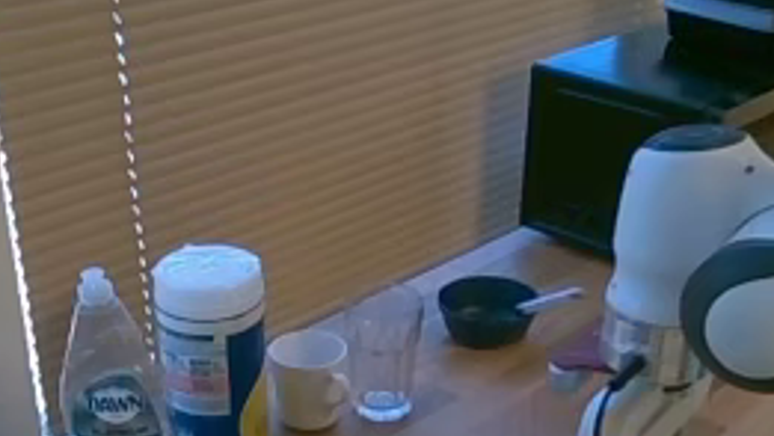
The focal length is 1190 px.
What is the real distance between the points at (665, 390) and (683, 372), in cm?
2.5
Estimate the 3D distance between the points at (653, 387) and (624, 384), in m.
0.037
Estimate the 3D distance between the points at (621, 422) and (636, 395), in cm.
3.0
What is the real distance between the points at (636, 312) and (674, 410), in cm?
11.7
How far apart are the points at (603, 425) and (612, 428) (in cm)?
0.7
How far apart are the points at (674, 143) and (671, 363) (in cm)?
15.8
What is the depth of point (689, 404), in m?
0.963
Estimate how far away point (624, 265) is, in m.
0.852
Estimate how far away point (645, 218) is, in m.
0.823
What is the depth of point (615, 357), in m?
0.883
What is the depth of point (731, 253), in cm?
73.5
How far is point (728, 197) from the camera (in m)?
0.803
